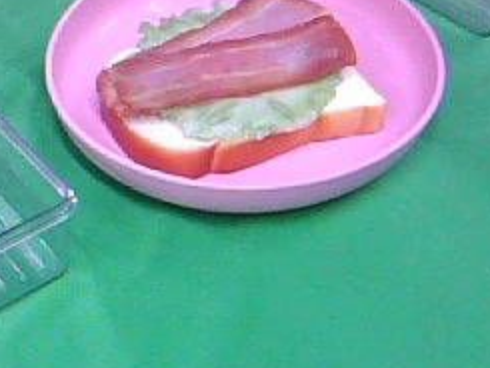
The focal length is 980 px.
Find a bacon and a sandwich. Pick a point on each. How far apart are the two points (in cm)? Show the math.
Bacon: at (151, 81), depth ≈ 51.6 cm
Sandwich: at (223, 89), depth ≈ 51.1 cm
Difference in the image plane ≈ 3.7 cm
Depth difference = 51.6 - 51.1 = 0.5 cm
Total distance = sqrt(difference in the image plane^2 + depth difference^2) = sqrt(3.7^2 + 0.5^2) = 3.7 cm
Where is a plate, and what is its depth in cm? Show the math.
Location: (401, 51)
Edges: (47, 78), (445, 78)
Apparent size = 445 - 47 = 398 px
Physical size ≈ 20.7 cm
Distance = focal length * physical size / apparent size = 980 * 20.7 / 398 = 51.0 cm
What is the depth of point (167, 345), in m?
0.444
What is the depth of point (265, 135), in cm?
49.6
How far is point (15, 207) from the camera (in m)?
0.494
